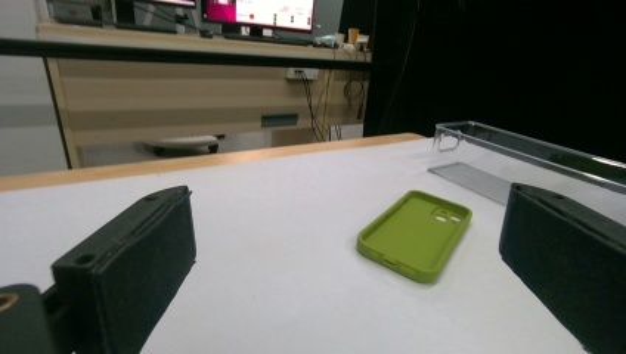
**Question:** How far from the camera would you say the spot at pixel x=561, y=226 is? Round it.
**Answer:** 7 centimetres

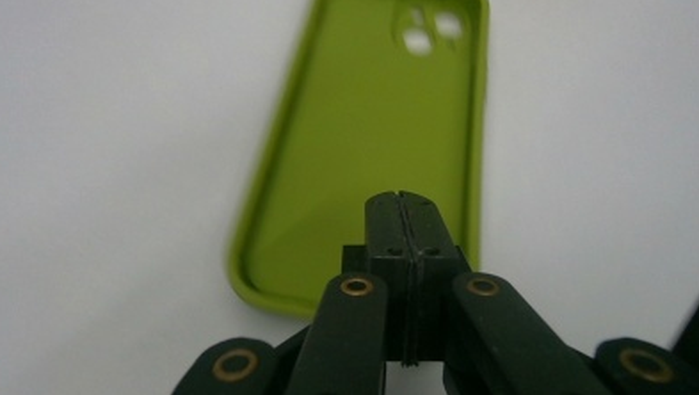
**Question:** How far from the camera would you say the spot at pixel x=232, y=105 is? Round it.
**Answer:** 17 centimetres

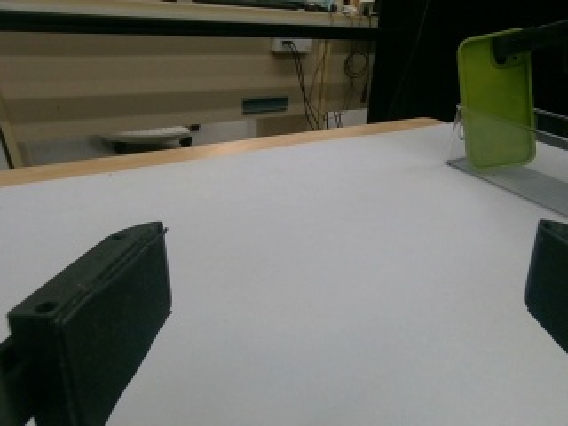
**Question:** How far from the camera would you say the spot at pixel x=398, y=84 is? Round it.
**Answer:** 144 centimetres

